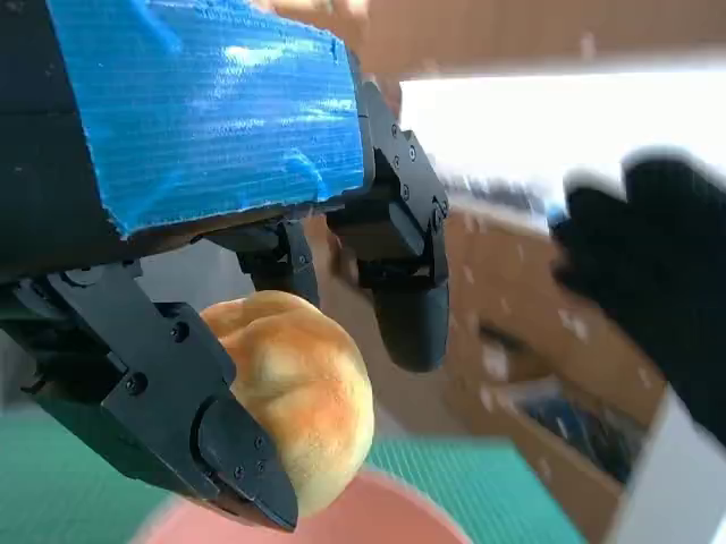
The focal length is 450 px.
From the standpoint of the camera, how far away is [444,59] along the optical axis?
7.825ft

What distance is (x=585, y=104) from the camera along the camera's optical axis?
1.93 meters

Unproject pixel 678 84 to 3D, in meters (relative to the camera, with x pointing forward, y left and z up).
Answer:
(1.614, -1.163, 0.699)

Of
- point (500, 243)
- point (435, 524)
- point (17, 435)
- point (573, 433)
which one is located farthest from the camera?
point (500, 243)

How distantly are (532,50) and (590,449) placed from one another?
1617 mm

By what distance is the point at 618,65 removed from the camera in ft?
5.29

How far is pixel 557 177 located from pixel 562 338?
0.78 metres

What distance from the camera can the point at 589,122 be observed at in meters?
1.93

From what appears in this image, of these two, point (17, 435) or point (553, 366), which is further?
point (553, 366)

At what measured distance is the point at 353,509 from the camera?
0.957 ft

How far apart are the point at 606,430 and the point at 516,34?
1685 millimetres

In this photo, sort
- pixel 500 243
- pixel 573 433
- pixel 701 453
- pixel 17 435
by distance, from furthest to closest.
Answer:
pixel 500 243
pixel 573 433
pixel 701 453
pixel 17 435

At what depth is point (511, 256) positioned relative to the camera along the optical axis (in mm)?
1981

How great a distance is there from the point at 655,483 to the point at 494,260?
1.30m

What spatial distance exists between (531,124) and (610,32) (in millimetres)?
565

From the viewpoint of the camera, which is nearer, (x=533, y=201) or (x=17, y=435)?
(x=17, y=435)

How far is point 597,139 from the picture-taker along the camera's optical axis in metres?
1.90

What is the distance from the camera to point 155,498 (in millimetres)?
361

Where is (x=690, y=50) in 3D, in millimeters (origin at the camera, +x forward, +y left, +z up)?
(1421, -1060, 724)

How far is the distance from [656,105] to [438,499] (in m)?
1.87

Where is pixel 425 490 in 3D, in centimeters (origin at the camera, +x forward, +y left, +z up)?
(43.4, -6.3, -21.2)

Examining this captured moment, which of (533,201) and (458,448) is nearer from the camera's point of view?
(458,448)

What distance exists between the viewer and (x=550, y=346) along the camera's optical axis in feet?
5.96
